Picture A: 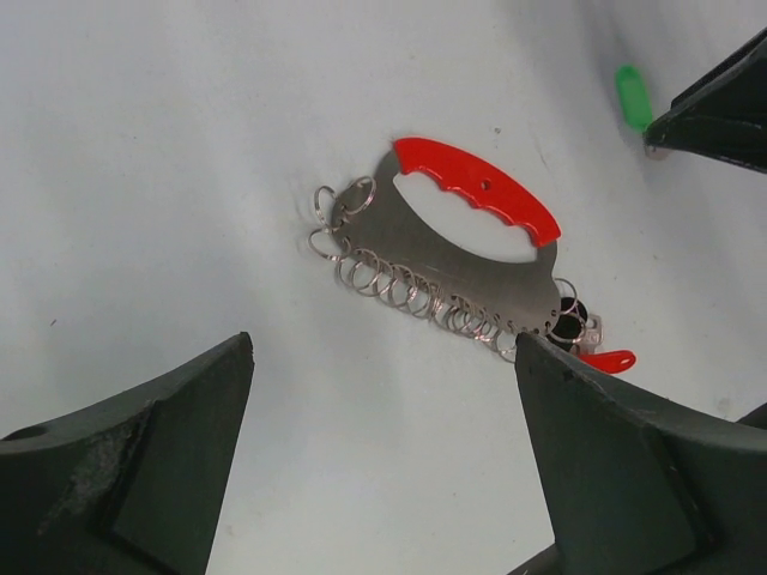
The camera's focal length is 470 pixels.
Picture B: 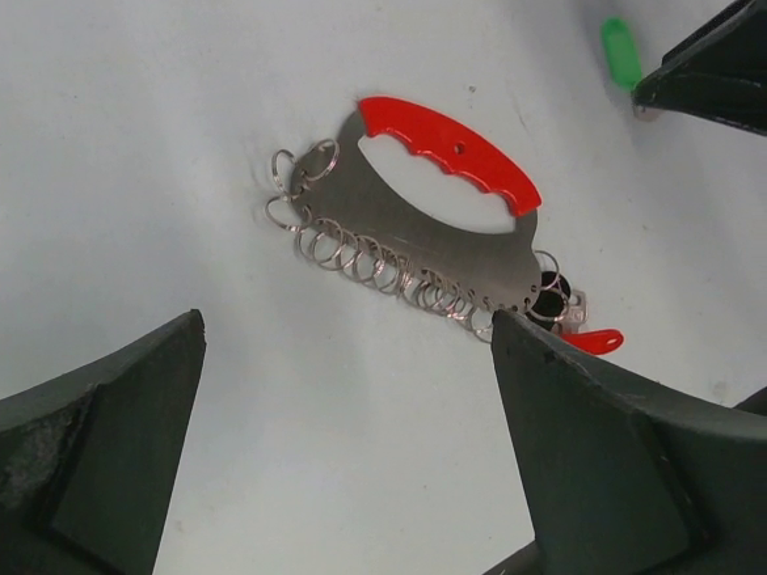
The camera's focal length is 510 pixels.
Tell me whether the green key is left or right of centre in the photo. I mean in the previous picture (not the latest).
right
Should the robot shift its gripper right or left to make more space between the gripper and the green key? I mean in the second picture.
left
